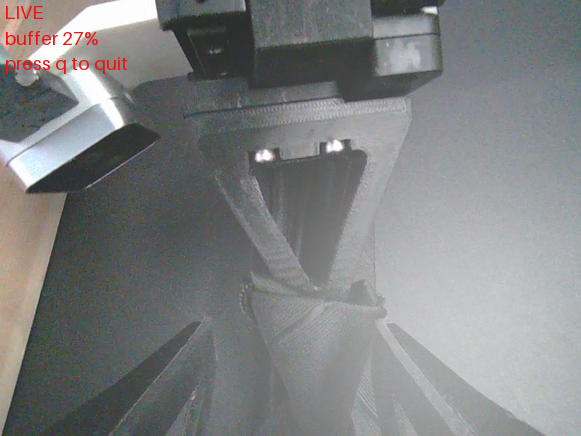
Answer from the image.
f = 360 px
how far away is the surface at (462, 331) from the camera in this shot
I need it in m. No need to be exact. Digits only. 0.13
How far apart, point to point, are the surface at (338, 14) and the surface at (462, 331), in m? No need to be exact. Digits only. 0.12
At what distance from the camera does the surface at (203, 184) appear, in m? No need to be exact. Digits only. 0.18
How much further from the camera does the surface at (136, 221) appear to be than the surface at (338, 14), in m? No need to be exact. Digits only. 0.09
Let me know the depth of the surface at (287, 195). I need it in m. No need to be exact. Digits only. 0.13
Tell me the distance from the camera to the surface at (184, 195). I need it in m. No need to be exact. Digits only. 0.17
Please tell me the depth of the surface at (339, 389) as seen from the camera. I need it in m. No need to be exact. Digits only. 0.11
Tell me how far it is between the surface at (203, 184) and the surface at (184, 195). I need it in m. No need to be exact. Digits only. 0.01
